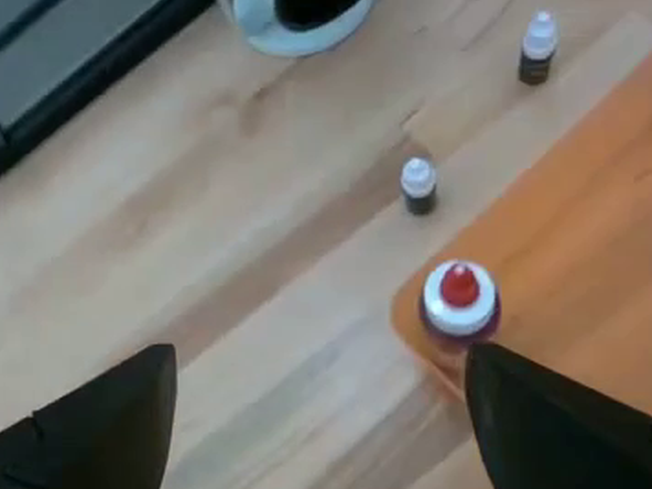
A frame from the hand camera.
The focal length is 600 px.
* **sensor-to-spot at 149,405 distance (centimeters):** 8.6
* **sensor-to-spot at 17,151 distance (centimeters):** 44.6
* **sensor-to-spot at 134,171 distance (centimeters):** 42.5
